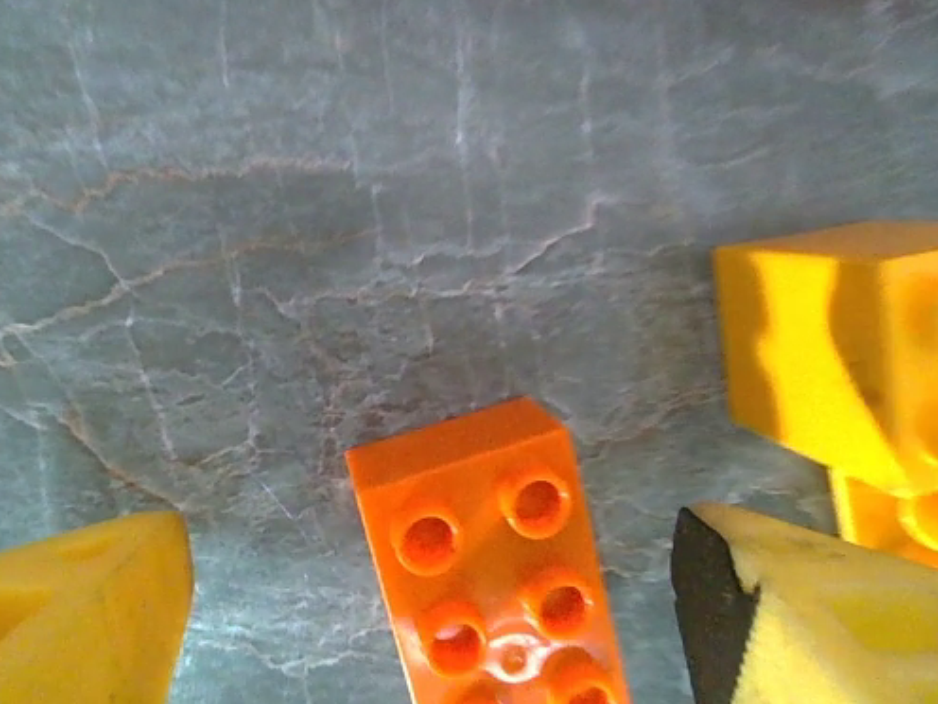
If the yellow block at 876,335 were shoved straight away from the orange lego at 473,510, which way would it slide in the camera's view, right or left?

right

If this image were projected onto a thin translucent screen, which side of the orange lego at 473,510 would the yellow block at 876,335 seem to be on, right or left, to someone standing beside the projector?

right

